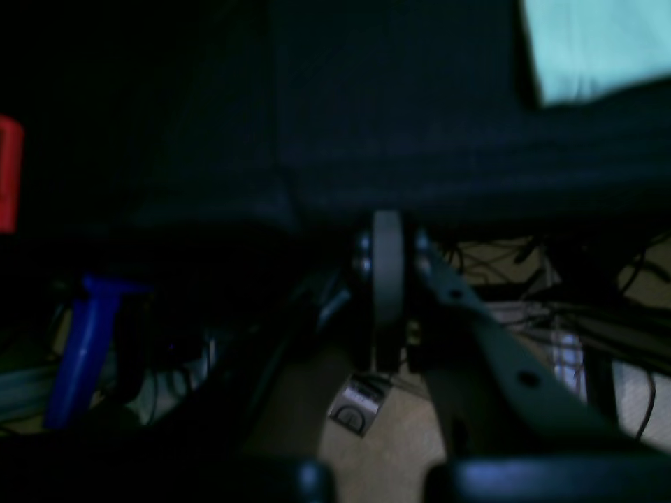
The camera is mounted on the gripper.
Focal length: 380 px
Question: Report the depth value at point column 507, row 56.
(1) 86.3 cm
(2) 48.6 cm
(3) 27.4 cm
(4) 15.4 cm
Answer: 4

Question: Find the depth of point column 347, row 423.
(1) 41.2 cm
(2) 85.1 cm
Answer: 2

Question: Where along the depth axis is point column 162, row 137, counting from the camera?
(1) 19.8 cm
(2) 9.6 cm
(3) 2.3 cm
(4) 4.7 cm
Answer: 1

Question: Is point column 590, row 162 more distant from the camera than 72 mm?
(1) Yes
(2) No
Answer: 1

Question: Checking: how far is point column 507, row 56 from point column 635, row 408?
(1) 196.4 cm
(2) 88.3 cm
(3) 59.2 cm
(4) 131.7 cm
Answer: 2

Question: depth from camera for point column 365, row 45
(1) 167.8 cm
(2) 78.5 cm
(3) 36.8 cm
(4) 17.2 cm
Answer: 4

